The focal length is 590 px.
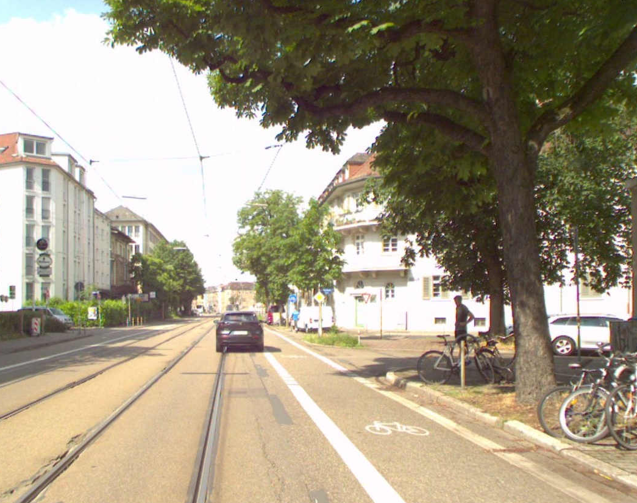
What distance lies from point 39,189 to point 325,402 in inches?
2032

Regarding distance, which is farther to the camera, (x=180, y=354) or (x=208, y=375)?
(x=180, y=354)

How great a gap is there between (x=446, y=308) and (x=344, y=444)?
122 ft

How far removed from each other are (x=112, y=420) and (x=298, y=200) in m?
48.6

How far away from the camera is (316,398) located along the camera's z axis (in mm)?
10375

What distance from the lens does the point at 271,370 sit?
1519cm

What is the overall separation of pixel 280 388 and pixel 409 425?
3964mm

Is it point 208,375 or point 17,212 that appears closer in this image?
point 208,375

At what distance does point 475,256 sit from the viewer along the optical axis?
25195 millimetres

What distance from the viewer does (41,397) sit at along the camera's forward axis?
987 cm

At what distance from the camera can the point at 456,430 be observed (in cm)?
803

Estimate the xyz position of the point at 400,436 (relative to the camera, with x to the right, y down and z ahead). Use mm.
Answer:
(964, 2269, 7390)

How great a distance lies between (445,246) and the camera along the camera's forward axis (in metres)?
24.5

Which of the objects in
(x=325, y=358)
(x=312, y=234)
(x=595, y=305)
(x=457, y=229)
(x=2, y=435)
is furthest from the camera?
(x=595, y=305)

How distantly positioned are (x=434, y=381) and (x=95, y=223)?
66206 millimetres

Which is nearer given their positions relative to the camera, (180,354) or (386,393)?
(386,393)

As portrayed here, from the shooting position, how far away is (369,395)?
36.7ft

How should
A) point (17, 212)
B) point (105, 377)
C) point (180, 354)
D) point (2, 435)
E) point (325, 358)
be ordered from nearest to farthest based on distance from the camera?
point (2, 435), point (105, 377), point (325, 358), point (180, 354), point (17, 212)

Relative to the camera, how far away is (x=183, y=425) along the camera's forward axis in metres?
7.54

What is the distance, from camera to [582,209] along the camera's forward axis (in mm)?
23395

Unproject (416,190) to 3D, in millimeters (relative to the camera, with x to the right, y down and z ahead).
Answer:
(2144, -1350, 14432)

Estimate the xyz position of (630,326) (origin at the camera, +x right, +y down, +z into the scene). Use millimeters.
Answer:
(6221, 1581, 13216)

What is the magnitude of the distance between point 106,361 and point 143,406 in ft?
29.6
